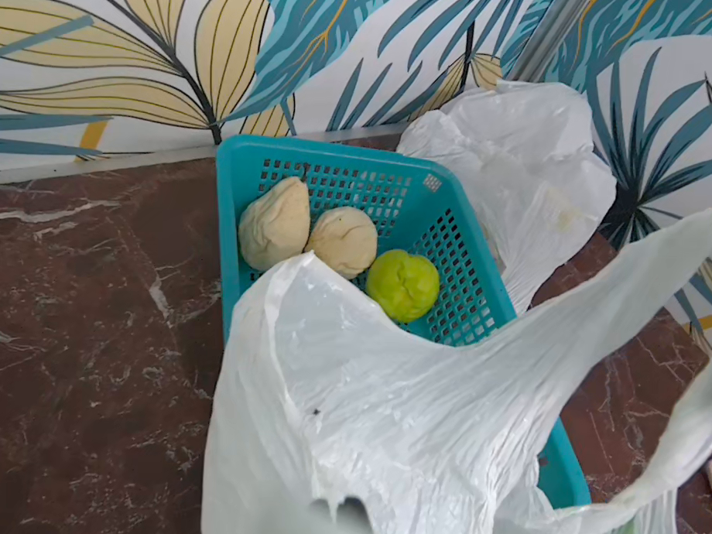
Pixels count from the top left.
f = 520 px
Query: Camera distance of the surface at (416, 203), in inches? Round it.
Result: 23 inches
Query: What's the camera's distance to the surface at (343, 17), in inches? Round it.
Result: 24 inches
Query: please estimate depth for the surface at (97, 125)
I need it in inches. Round it.
Result: 21 inches
Query: Can you tell how far the surface at (121, 102) is from the camera, in inches? Round it.
Result: 21 inches
Query: Looking at this photo, what's the depth of the surface at (541, 205), in inches? Round it.
Result: 21 inches
